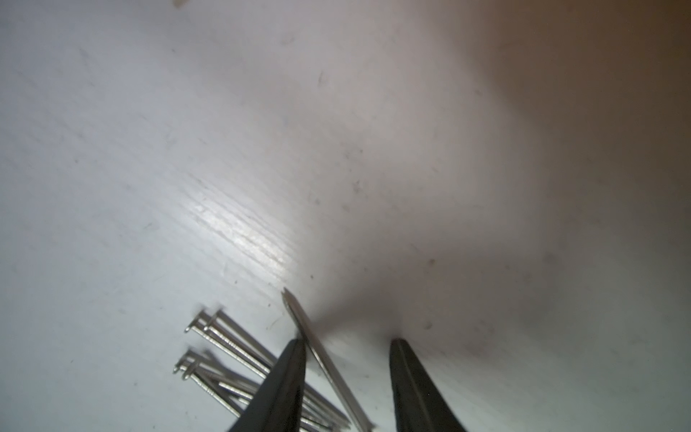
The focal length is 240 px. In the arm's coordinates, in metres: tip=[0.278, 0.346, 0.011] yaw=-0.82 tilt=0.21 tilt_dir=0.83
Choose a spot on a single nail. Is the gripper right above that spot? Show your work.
Single nail: at (325, 359)
Where the gripper would land: (347, 351)
Gap right in the image ≈ -0.008 m
Gap up in the image ≈ -0.003 m
Image right, in the arm's axes = (cos(yaw), sin(yaw)) = (cos(-0.82), sin(-0.82)) = (0.682, -0.731)
Image up, in the arm's axes = (-sin(yaw), cos(yaw)) = (0.731, 0.682)
Move = gap right · image right + gap up · image up = -0.008 · (0.682, -0.731) + (-0.003) · (0.731, 0.682) = (-0.008, 0.004) m
New position = tip + move = (0.278, 0.346) + (-0.008, 0.004) = (0.270, 0.350) m
Length of the move = √((-0.008)² + 0.004²) = 0.009 m
Lined up (within 0.02 m)? 0.009 < 0.02, so yes
